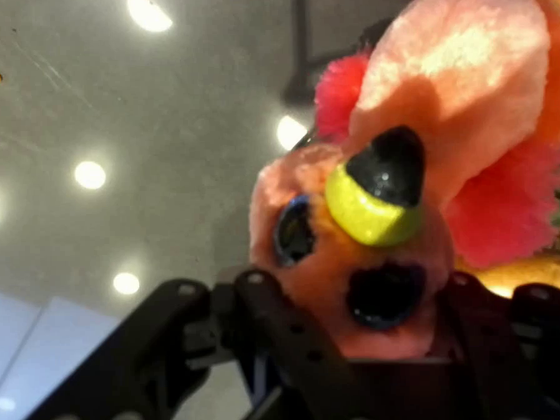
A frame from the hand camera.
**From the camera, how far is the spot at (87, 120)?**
From the viewpoint of this photo, the spot at (87, 120) is 27.3 centimetres away.

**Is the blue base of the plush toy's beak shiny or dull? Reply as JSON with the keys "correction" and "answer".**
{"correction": "The base of the beak is yellow, not blue.", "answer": "shiny"}

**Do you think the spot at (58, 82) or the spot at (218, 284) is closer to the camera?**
Depth-wise, of the spot at (58, 82) and the spot at (218, 284), the nearer is the spot at (218, 284).

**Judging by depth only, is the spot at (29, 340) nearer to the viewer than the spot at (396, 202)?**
No

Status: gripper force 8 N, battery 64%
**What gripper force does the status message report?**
8 N

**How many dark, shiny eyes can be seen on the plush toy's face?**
Two eyes

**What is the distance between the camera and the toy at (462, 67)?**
The distance between the lens and the toy at (462, 67) is 13.1 centimetres.

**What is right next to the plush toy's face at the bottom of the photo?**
The black gripper fingers are right next to the plush toy's face.

